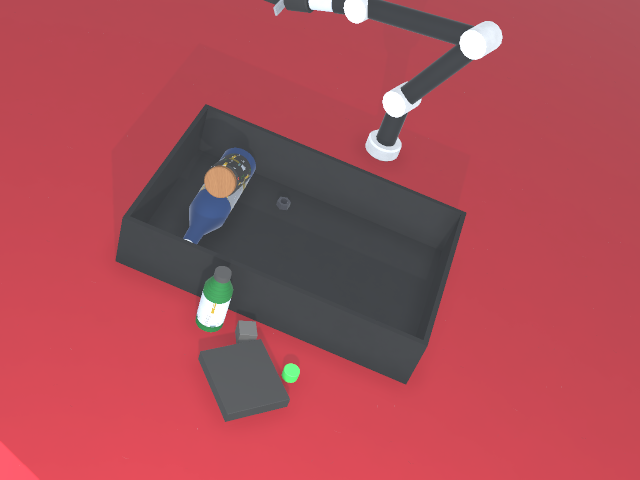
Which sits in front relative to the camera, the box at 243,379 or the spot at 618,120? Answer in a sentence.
The box at 243,379 is the nearer one.
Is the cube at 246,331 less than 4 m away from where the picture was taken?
yes
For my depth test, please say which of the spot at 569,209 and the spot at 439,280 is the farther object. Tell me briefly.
The spot at 569,209.
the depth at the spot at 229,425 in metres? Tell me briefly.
Approximately 1.61 m.
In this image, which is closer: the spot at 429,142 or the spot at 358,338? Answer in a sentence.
The spot at 358,338 is in front.
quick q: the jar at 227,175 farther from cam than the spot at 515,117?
no
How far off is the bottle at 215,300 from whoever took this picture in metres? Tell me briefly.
1.67 m or so.
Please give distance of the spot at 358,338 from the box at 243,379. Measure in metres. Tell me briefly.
About 0.23 m apart.
